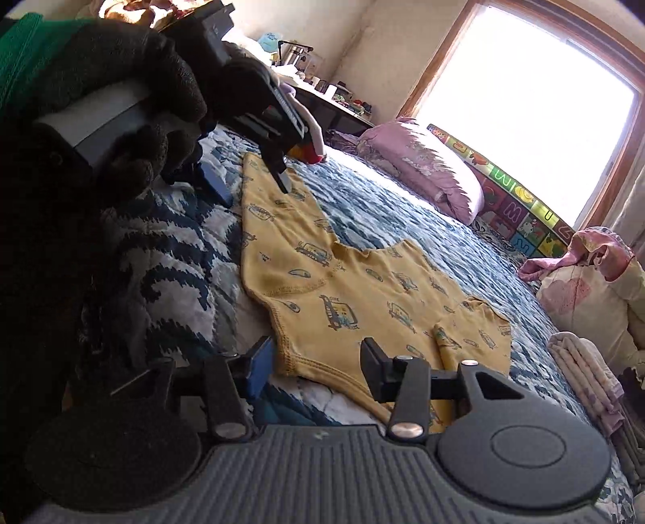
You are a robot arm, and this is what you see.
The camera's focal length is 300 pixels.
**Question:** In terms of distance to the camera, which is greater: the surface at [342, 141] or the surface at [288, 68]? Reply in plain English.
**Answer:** Probably the surface at [342, 141].

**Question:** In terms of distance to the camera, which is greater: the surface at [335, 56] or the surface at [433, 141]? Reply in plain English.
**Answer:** Probably the surface at [335, 56].

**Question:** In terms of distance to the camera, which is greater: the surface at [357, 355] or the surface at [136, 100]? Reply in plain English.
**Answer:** Probably the surface at [357, 355].

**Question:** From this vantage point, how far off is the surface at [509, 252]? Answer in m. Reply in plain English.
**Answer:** Somewhere near 1.50 meters.

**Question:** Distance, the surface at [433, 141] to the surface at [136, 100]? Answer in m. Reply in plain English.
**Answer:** I get 1.47 meters.

